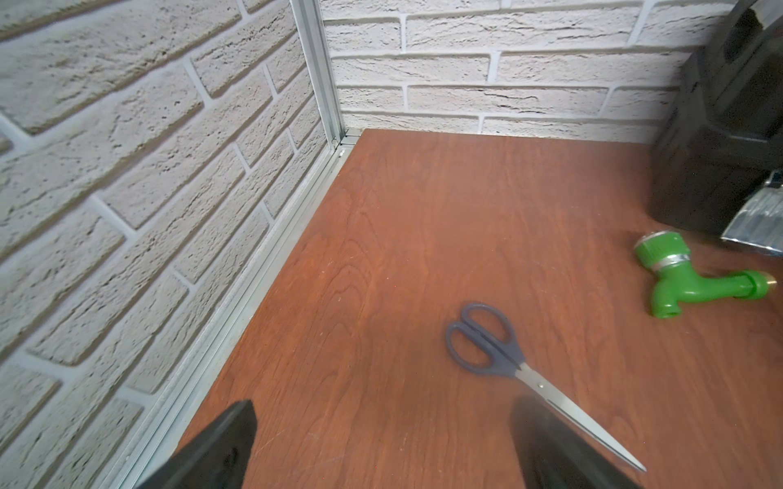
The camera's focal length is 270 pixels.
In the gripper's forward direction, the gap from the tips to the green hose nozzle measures 7 inches.
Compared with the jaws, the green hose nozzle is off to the right.
